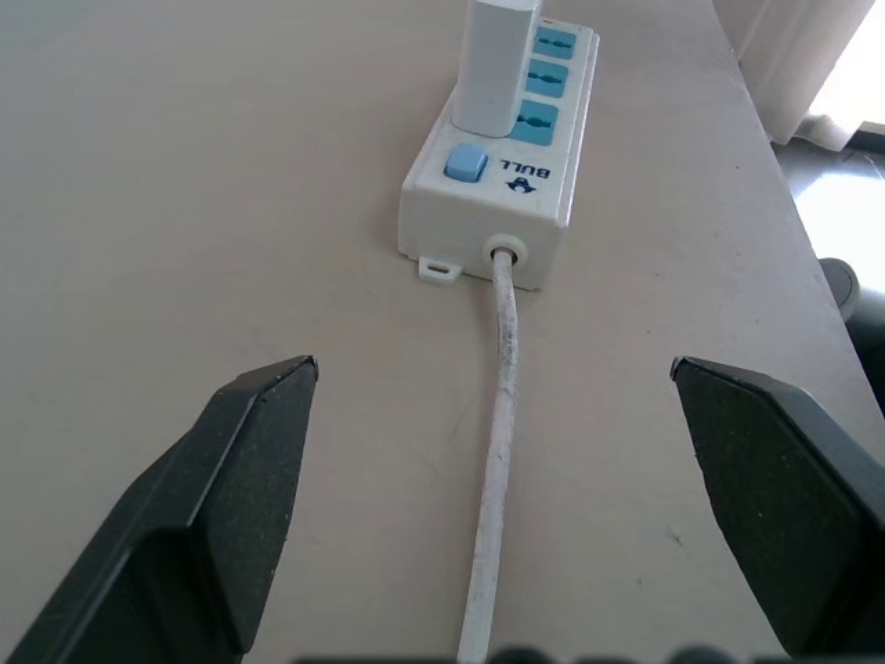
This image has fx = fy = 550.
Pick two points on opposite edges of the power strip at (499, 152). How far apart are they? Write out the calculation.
Real span ~ 5.5 cm
Endpoints: (427, 140), (577, 166)
Span in the image = sqrt((577 - 427)**2 + (166 - 140)**2) = 152 px
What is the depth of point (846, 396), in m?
0.186
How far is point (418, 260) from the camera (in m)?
0.204
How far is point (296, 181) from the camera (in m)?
0.227
